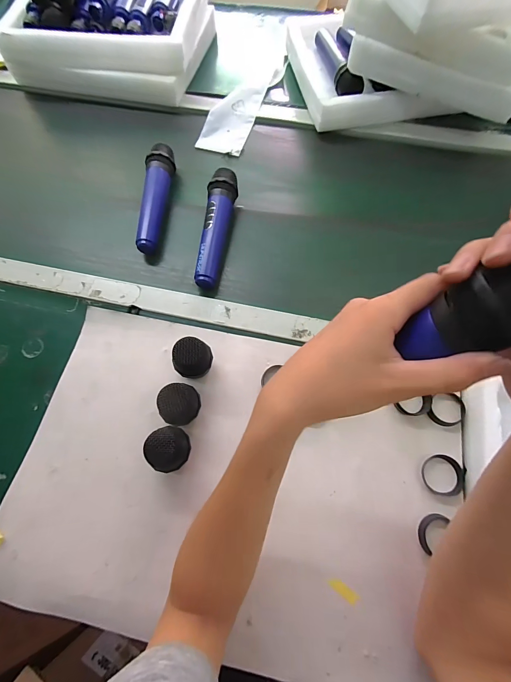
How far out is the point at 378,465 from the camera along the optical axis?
37.0 centimetres

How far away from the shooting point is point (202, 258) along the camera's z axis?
455mm

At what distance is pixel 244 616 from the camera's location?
0.322 m

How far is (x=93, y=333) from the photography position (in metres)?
0.434

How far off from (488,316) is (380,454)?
0.868 ft

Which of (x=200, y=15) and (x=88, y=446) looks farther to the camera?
(x=200, y=15)

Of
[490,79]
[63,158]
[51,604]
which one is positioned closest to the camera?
[51,604]

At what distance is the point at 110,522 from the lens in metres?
0.355

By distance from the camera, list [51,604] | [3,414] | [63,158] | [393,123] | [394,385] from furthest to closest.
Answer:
[63,158], [393,123], [3,414], [51,604], [394,385]

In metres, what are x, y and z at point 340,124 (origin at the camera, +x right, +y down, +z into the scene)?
(0.158, -0.403, 0.580)

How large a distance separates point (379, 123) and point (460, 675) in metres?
0.752

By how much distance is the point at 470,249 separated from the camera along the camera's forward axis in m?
0.168

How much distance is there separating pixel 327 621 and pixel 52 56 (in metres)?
0.998

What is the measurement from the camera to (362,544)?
0.345 metres

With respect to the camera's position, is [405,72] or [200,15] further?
[200,15]

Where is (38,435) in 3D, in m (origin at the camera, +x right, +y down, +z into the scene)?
(-0.272, 0.119, 0.390)

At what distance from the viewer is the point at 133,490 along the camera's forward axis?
36.3cm

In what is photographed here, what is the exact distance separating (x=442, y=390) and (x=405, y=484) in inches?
9.56

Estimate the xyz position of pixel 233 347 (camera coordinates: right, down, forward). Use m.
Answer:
(-0.029, 0.009, 0.415)

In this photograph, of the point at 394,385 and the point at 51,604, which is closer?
the point at 394,385

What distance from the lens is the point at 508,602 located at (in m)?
0.219

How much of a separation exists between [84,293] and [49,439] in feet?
0.675

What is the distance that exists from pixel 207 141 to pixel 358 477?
2.014 ft
